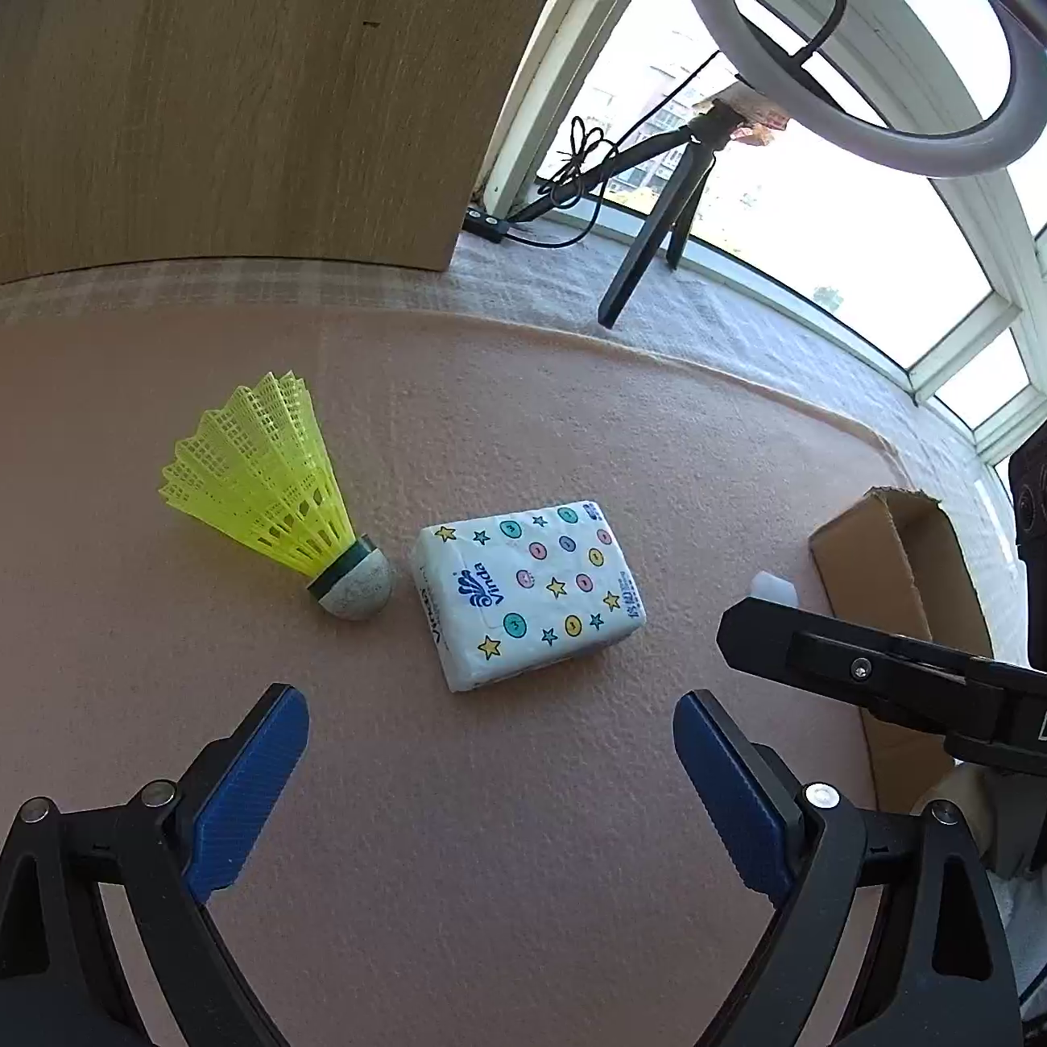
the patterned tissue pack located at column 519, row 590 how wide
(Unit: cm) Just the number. 5.3
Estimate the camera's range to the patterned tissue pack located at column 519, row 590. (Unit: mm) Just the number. 161
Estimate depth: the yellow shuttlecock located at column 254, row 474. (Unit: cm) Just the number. 13.4
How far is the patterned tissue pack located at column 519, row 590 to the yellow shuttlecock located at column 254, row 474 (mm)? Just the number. 90
